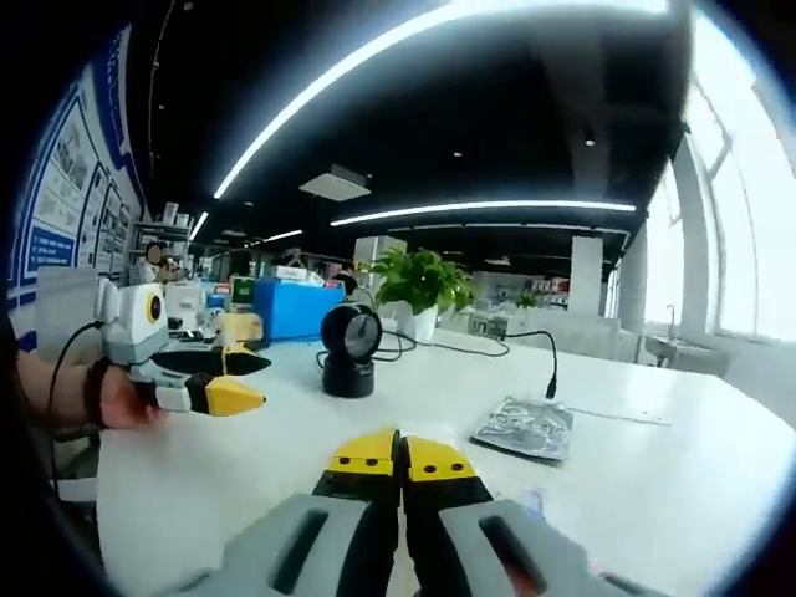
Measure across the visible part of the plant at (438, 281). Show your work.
Real span ~ 28.3 cm
Opposite edges: (383, 280), (468, 283)
Span in the image = sqrt((468 - 383)**2 + (283 - 280)**2) = 85 px
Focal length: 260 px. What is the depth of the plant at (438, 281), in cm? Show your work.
Depth = focal length * real span / span in the image = 260 * 28.3 / 85 = 86.6 cm
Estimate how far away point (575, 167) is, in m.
2.498
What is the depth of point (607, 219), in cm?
357.0
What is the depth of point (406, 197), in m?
4.344
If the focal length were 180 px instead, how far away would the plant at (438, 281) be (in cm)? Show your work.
Depth = focal length * real span / span in the image = 180 * 28.3 / 85 = 59.9 cm
